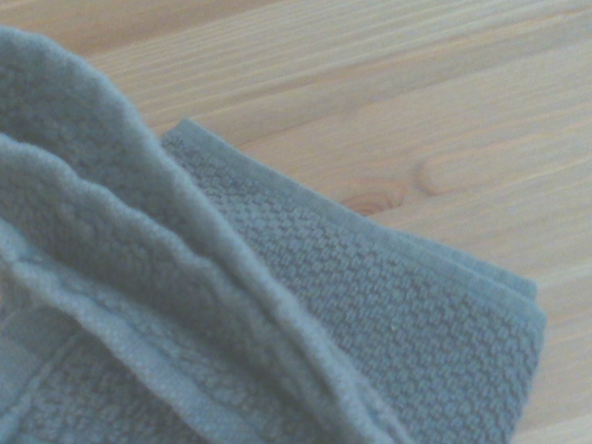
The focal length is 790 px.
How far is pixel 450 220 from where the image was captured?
31.4 centimetres

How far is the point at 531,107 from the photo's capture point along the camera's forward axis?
329 mm

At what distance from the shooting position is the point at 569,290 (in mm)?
304

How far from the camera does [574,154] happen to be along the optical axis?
32.2 cm

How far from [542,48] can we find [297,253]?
5.54 inches

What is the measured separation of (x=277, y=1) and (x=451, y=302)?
0.505 ft

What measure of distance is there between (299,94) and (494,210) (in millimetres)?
92

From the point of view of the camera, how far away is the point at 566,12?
0.344m

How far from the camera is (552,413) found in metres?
0.289

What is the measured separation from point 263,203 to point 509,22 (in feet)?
0.440

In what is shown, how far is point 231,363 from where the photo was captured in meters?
0.260

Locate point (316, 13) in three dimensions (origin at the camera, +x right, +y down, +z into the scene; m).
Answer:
(0.009, -0.090, 0.346)

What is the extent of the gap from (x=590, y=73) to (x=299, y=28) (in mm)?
120

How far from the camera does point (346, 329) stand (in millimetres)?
277

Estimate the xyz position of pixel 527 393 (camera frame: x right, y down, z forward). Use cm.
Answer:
(8.0, 6.0, 27.9)

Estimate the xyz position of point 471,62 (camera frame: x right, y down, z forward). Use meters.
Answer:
(0.072, -0.066, 0.337)

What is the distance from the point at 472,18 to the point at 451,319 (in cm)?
13.7

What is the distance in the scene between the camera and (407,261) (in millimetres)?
290
